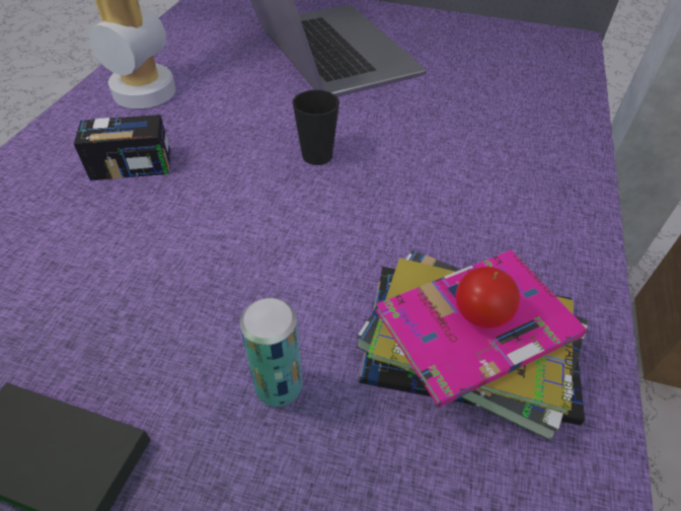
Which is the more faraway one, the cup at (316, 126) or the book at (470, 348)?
That's the cup.
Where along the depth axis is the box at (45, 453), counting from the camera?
It's about 0.51 meters away.
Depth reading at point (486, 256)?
I'd say 0.72 meters.
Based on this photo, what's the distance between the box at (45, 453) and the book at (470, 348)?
It's about 0.44 meters.
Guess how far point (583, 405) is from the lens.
0.56 meters or so.
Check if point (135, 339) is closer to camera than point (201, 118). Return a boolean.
True
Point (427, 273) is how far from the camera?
Depth: 0.64 meters.
